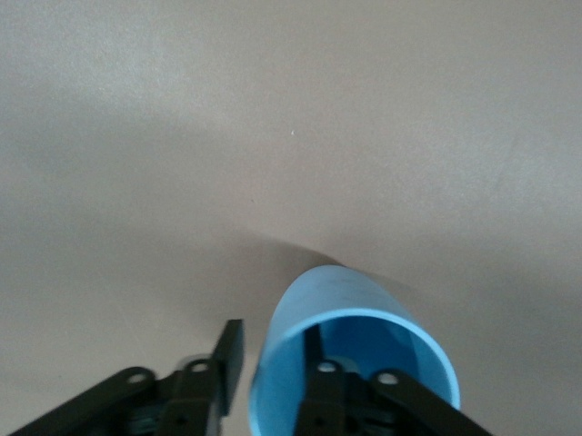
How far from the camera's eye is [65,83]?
20.5cm

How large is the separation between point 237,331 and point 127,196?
0.386ft

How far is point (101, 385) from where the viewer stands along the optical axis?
0.358 ft

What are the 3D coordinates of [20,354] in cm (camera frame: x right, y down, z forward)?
(-18.2, 8.9, 23.3)

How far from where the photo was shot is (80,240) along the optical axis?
0.721 feet

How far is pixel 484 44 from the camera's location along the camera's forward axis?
197 millimetres

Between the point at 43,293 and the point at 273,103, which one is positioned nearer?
the point at 273,103

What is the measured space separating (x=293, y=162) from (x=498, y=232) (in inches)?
5.21

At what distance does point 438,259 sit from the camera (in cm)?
21.7

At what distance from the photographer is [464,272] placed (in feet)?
0.714

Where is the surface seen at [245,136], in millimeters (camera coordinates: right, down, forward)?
(-28, -50, 208)

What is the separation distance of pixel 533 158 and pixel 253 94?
0.169 m

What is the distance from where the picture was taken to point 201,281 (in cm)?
22.2

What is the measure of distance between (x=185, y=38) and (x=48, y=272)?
0.552 feet

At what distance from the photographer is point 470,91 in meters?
0.201

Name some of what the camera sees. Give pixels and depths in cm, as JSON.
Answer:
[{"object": "blue cup", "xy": [314, 313], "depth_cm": 12.0}]

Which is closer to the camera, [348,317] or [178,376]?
[178,376]

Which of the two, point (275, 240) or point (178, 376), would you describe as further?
point (275, 240)
